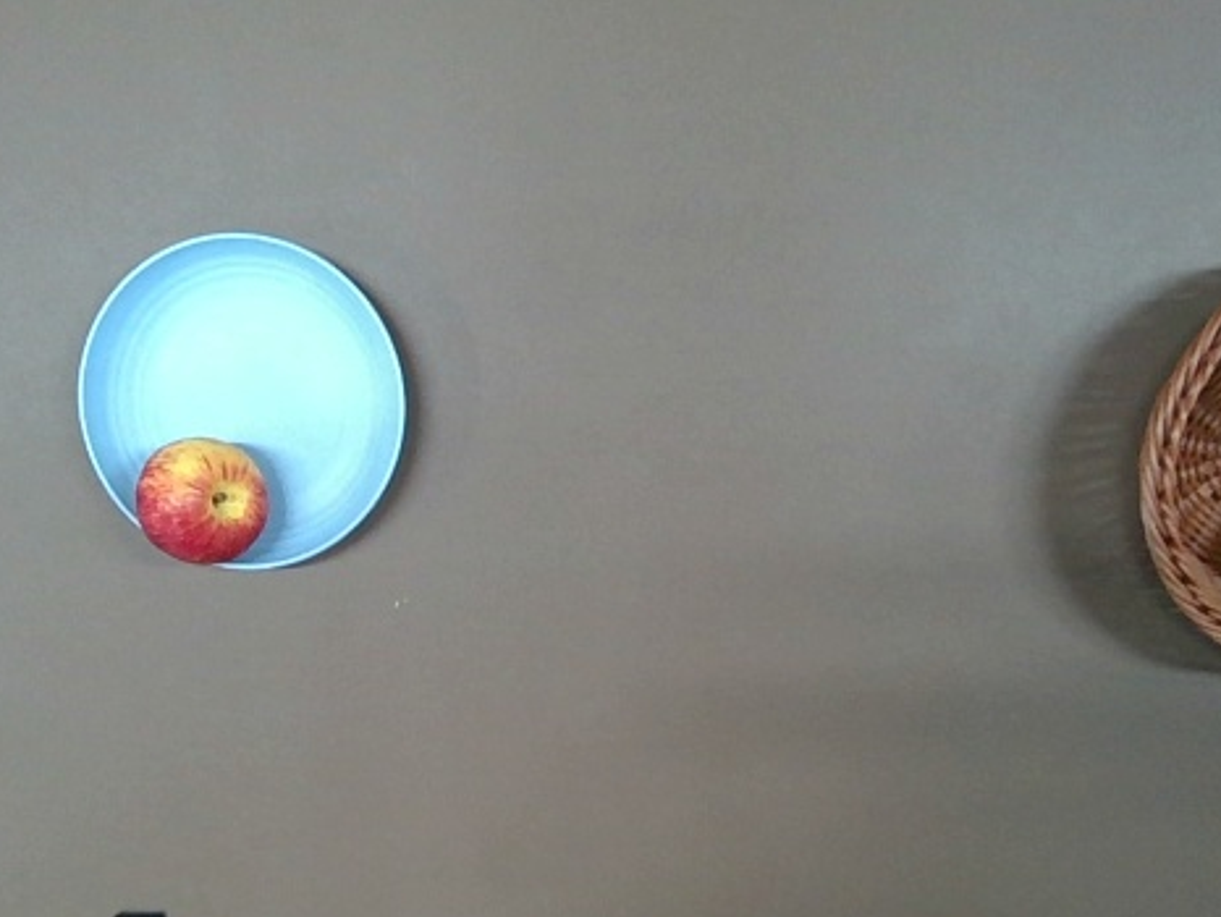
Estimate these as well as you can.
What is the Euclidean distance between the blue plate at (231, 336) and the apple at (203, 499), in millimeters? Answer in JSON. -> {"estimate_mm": 108}
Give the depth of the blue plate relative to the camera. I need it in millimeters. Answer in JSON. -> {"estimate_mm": 619}
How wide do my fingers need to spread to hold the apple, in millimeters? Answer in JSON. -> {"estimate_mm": 74}
